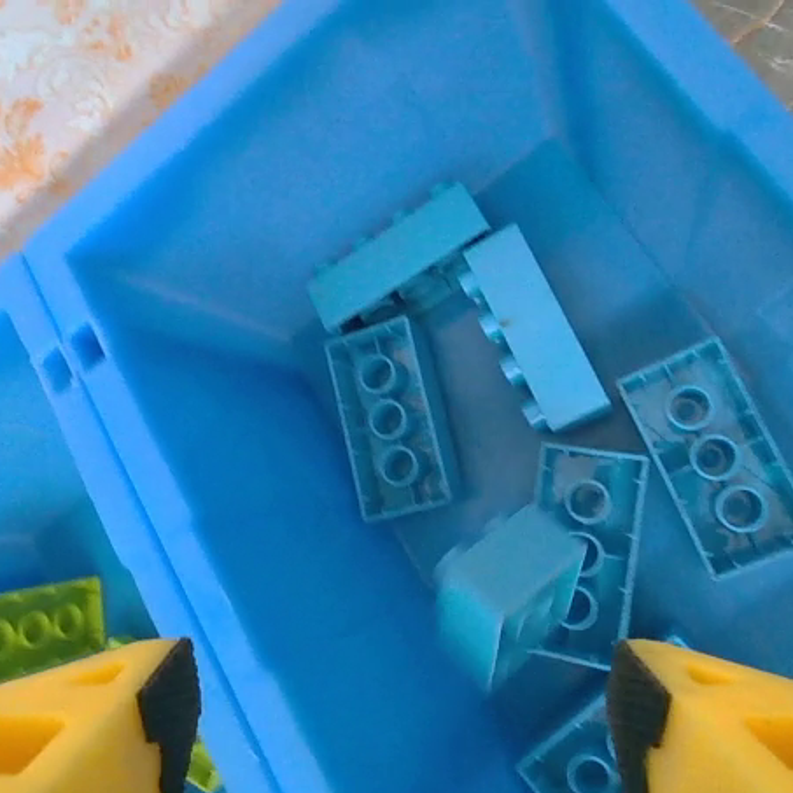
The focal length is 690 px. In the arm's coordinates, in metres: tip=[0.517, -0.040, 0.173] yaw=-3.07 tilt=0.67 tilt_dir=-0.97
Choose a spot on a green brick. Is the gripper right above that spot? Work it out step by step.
Green brick: at (18, 634)
Spot straight below the gripper: (540, 579)
Error right in the picture ≈ -0.192 m
Error up in the picture ≈ -0.029 m
Picture right, in the arm's axes = (cos(yaw), sin(yaw)) = (cos(-3.07), sin(-3.07)) = (-0.997, -0.072)
Picture up, in the arm's axes = (-sin(yaw), cos(yaw)) = (0.072, -0.997)
Move = error right × picture right + error up × picture up = -0.192 × (-0.997, -0.072) + (-0.029) × (0.072, -0.997) = (0.189, 0.043) m
Target = tip + move = (0.517, -0.040) + (0.189, 0.043) = (0.706, 0.003) m
Distance to move = √(0.189² + 0.043²) = 0.194 m
Lined up (within 0.02 m)? 0.194 ≥ 0.02, so no
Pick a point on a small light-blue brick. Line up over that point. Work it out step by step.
Small light-blue brick: at (510, 597)
Spot straight below the gripper: (540, 579)
Error right in the picture ≈ -0.007 m
Error up in the picture ≈ -0.004 m
Picture right, in the arm's axes = (cos(yaw), sin(yaw)) = (cos(-3.07), sin(-3.07)) = (-0.997, -0.072)
Picture up, in the arm's axes = (-sin(yaw), cos(yaw)) = (0.072, -0.997)
Move = error right × picture right + error up × picture up = -0.007 × (-0.997, -0.072) + (-0.004) × (0.072, -0.997) = (0.007, 0.004) m
Target = tip + move = (0.517, -0.040) + (0.007, 0.004) = (0.524, -0.036) m
Distance to move = √(0.007² + 0.004²) = 0.008 m
Already lined up (within 0.02 m)? 0.008 < 0.02, so yes
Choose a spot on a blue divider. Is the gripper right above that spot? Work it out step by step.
Blue divider: at (132, 508)
Spot straight below the gripper: (540, 579)
Error right in the picture ≈ -0.081 m
Error up in the picture ≈ 0.021 m
Picture right, in the arm's axes = (cos(yaw), sin(yaw)) = (cos(-3.07), sin(-3.07)) = (-0.997, -0.072)
Picture up, in the arm's axes = (-sin(yaw), cos(yaw)) = (0.072, -0.997)
Move = error right × picture right + error up × picture up = -0.081 × (-0.997, -0.072) + 0.021 × (0.072, -0.997) = (0.082, -0.015) m
Target = tip + move = (0.517, -0.040) + (0.082, -0.015) = (0.599, -0.055) m
Distance to move = √(0.082² + (-0.015)²) = 0.083 m
Lined up (within 0.02 m)? 0.083 ≥ 0.02, so no
